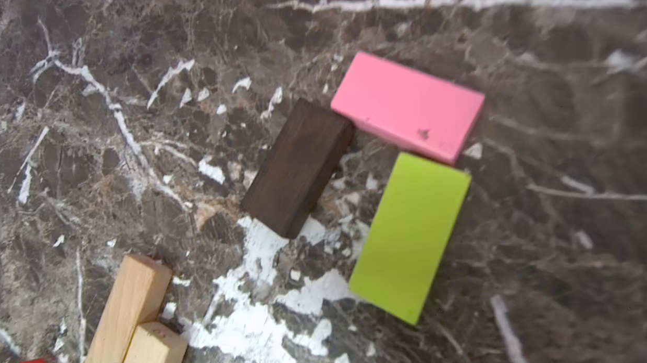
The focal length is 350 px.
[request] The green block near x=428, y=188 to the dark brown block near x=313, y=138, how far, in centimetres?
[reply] 5.6
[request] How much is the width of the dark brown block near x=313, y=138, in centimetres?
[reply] 3.1
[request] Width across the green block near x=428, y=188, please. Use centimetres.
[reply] 2.9
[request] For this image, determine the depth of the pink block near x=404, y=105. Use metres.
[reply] 0.154
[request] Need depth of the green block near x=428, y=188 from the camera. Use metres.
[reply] 0.144
